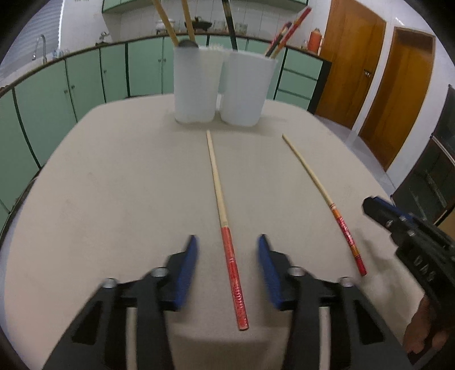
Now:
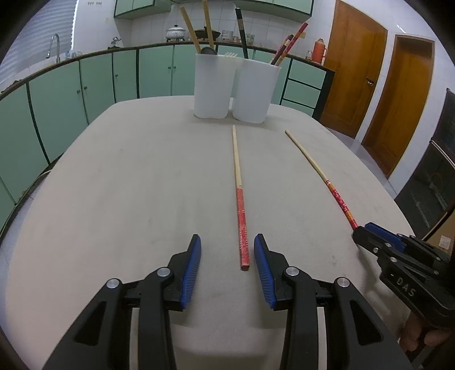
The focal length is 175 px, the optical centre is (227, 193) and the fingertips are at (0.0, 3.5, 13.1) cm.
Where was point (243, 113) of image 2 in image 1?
[232, 114]
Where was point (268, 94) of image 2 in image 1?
[262, 91]
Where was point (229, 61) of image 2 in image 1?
[214, 54]
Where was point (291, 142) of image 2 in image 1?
[288, 149]
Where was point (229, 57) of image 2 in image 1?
[213, 49]
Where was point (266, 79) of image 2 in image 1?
[259, 73]
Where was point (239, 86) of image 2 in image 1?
[227, 82]
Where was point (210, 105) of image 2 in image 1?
[193, 107]
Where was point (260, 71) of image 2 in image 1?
[252, 64]
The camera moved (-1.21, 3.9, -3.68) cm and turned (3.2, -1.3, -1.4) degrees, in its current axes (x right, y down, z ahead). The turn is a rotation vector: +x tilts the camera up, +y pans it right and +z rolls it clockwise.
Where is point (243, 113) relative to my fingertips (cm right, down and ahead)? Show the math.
In image 1: (232, 114)
Lens distortion: too large to triangulate
Estimated depth ~ 30.2 cm
Right of the camera ~ 3.0 cm
Down from the camera ~ -15.1 cm
From the fingertips = (right, down, depth) - fingertips = (3.0, -15.1, 30.2) - (0.0, 3.5, 13.1) = (3.0, -18.6, 17.1) cm
If I closed now, would that point be between the fingertips? no
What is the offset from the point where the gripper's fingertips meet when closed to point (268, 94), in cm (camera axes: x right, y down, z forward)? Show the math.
In image 1: (262, 91)
Lens distortion: too large to triangulate
Estimated depth ~ 27.3 cm
Right of the camera ~ 7.4 cm
Down from the camera ~ -17.9 cm
From the fingertips = (right, down, depth) - fingertips = (7.4, -17.9, 27.3) - (0.0, 3.5, 13.1) = (7.4, -21.4, 14.2) cm
If I closed now, would that point be between the fingertips? no
